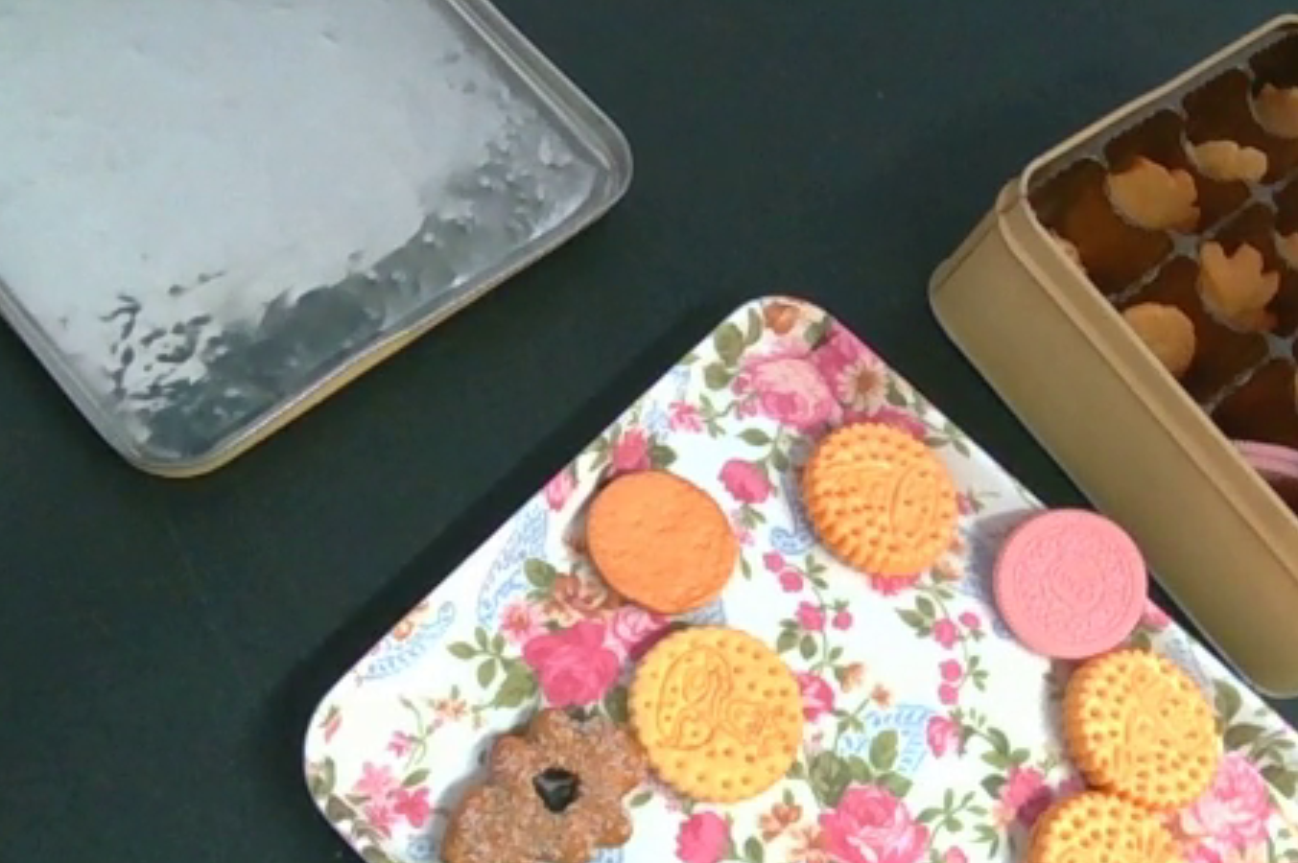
Which of the image's two halves, right or left, should you print if you want the pink cookie near (1072, 565) in the print?
right

Pushing the pink cookie near (1072, 565) away from the orange swirl cookie near (715, 703): left or right, camera view?
right

